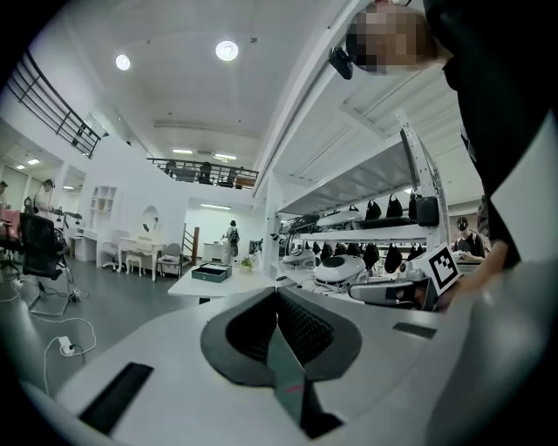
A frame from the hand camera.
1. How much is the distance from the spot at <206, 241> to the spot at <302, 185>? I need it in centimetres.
456
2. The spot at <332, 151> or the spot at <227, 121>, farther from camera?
spot at <227, 121>
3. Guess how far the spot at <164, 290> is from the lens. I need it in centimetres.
176
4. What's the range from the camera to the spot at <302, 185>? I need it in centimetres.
310
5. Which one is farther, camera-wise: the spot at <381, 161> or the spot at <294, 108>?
spot at <294, 108>
